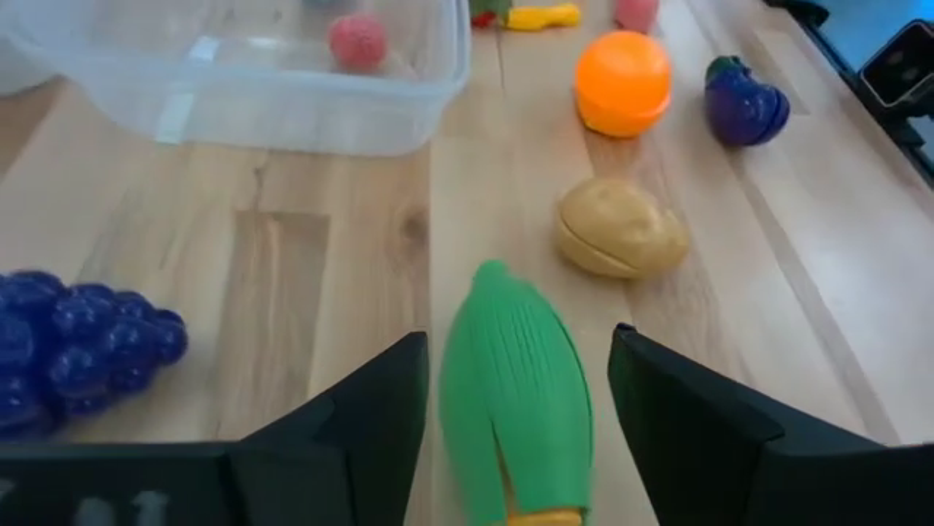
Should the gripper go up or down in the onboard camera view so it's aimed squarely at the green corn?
Down.
